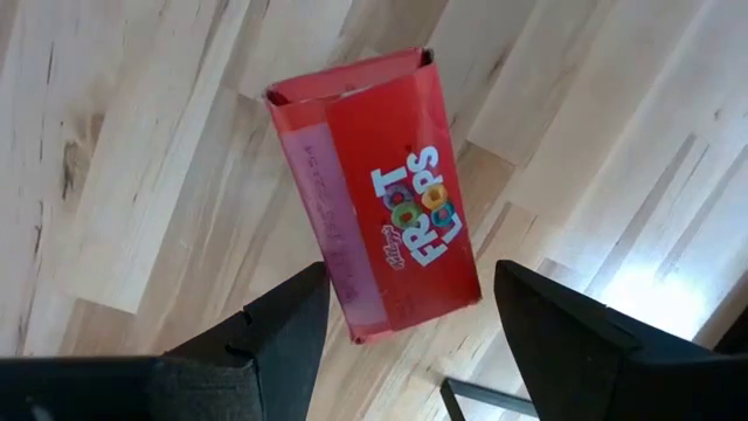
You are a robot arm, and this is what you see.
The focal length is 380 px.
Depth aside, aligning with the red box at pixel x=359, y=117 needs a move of 0.6 inches to the left and 1.8 inches up.
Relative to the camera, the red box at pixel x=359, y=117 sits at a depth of 3.5 inches.
